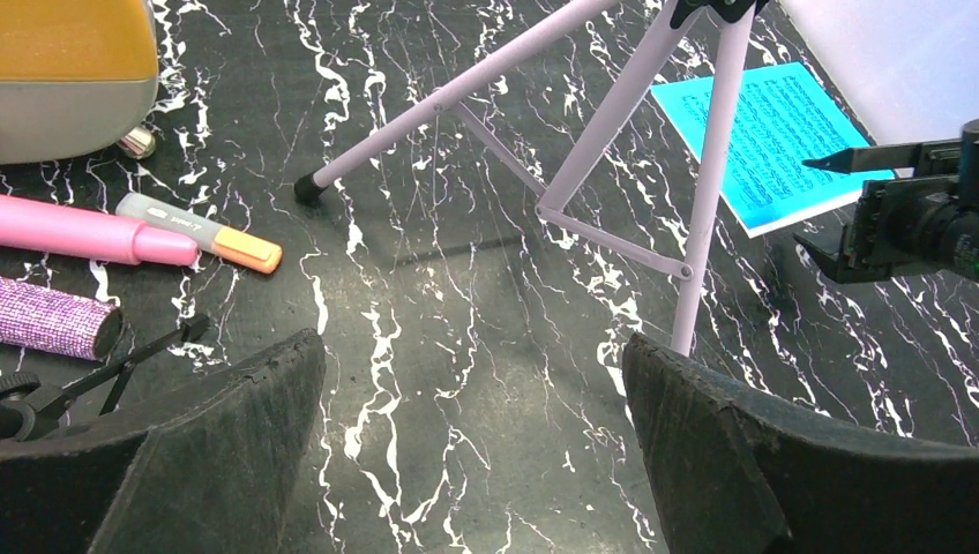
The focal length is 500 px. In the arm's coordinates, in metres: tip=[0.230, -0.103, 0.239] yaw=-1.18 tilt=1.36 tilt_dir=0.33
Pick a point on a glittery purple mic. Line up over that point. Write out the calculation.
Glittery purple mic: at (55, 322)
Where the gripper would land: (387, 451)
Offset right in the image ≈ -0.207 m
Offset up in the image ≈ 0.059 m
Image right, in the arm's axes = (cos(yaw), sin(yaw)) = (cos(-1.18), sin(-1.18)) = (0.381, -0.925)
Image up, in the arm's axes = (-sin(yaw), cos(yaw)) = (0.925, 0.381)
Move = offset right × image right + offset up × image up = -0.207 × (0.381, -0.925) + 0.059 × (0.925, 0.381) = (-0.024, 0.214) m
New position = tip + move = (0.230, -0.103) + (-0.024, 0.214) = (0.206, 0.111) m
Length of the move = √((-0.024)² + 0.214²) = 0.215 m
Lined up already (within 0.02 m)? 0.215 ≥ 0.02, so no
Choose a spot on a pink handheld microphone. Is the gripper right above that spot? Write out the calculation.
Pink handheld microphone: at (45, 227)
Where the gripper would land: (387, 451)
Offset right in the image ≈ -0.237 m
Offset up in the image ≈ 0.125 m
Image right, in the arm's axes = (cos(yaw), sin(yaw)) = (cos(-1.18), sin(-1.18)) = (0.381, -0.925)
Image up, in the arm's axes = (-sin(yaw), cos(yaw)) = (0.925, 0.381)
Move = offset right × image right + offset up × image up = -0.237 × (0.381, -0.925) + 0.125 × (0.925, 0.381) = (0.025, 0.267) m
New position = tip + move = (0.230, -0.103) + (0.025, 0.267) = (0.255, 0.164) m
Length of the move = √(0.025² + 0.267²) = 0.268 m
Lined up (within 0.02 m)? 0.268 ≥ 0.02, so no
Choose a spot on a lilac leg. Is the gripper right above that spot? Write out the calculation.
Lilac leg: at (735, 31)
Where the gripper would land: (387, 451)
Offset right in the image ≈ 0.125 m
Offset up in the image ≈ 0.164 m
Image right, in the arm's axes = (cos(yaw), sin(yaw)) = (cos(-1.18), sin(-1.18)) = (0.381, -0.925)
Image up, in the arm's axes = (-sin(yaw), cos(yaw)) = (0.925, 0.381)
Move = offset right × image right + offset up × image up = 0.125 × (0.381, -0.925) + 0.164 × (0.925, 0.381) = (0.199, -0.053) m
New position = tip + move = (0.230, -0.103) + (0.199, -0.053) = (0.429, -0.156) m
Length of the move = √(0.199² + (-0.053)²) = 0.206 m
Lined up (within 0.02 m)? 0.206 ≥ 0.02, so no
